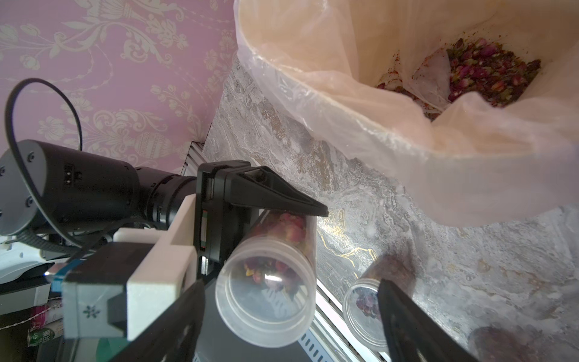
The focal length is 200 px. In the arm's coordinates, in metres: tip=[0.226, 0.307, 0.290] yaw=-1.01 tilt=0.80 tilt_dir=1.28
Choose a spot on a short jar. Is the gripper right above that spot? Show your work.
Short jar: pixel (298, 238)
Spot straight below the gripper: (304, 284)
Gap right in the image ≈ -0.013 m
Gap up in the image ≈ 0.019 m
Image right, in the arm's axes = (cos(yaw), sin(yaw)) = (cos(-1.01), sin(-1.01)) = (0.532, -0.847)
Image up, in the arm's axes = (-sin(yaw), cos(yaw)) = (0.847, 0.532)
Move = gap right × image right + gap up × image up = -0.013 × (0.532, -0.847) + 0.019 × (0.847, 0.532) = (0.009, 0.021) m
Goal = tip + move = (0.226, 0.307) + (0.009, 0.021) = (0.235, 0.328) m
Length of the move = √(0.009² + 0.021²) = 0.023 m
Lined up (within 0.02 m)? 0.023 ≥ 0.02, so no
